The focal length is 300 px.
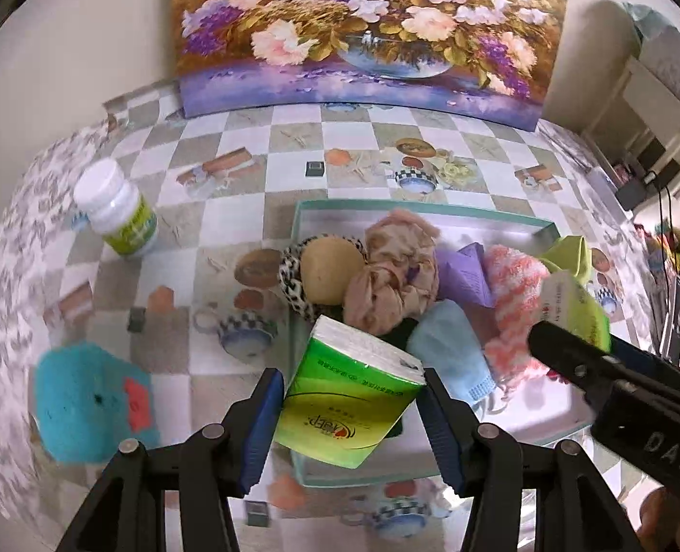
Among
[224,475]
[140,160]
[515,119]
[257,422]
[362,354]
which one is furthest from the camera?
[515,119]

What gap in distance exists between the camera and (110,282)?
24.3 centimetres

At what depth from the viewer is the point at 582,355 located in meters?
0.085

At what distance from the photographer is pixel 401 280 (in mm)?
198

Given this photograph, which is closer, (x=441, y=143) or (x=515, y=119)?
(x=441, y=143)

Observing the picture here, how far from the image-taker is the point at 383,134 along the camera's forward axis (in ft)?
1.152

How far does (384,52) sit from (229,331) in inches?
15.77

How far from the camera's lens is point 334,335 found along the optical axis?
0.107 meters

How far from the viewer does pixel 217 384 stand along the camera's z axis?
213 millimetres

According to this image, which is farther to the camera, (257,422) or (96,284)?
(96,284)

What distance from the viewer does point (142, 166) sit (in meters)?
0.314

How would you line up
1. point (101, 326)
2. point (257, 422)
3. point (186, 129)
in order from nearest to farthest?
point (257, 422), point (101, 326), point (186, 129)

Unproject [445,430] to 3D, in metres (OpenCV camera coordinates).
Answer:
(0.033, 0.047, 0.078)

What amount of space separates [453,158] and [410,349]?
0.902 feet

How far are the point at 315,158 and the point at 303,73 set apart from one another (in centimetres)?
15.0

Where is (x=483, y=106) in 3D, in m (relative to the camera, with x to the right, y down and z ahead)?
(0.230, -0.283, 0.383)

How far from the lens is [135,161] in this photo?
319 millimetres

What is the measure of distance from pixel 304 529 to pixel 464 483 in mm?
188

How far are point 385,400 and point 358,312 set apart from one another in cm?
7.9

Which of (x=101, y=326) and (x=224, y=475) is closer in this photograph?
(x=224, y=475)

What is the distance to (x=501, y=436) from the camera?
66mm

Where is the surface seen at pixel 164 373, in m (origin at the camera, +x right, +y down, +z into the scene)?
(-0.152, 0.081, 0.211)

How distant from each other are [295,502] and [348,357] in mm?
167
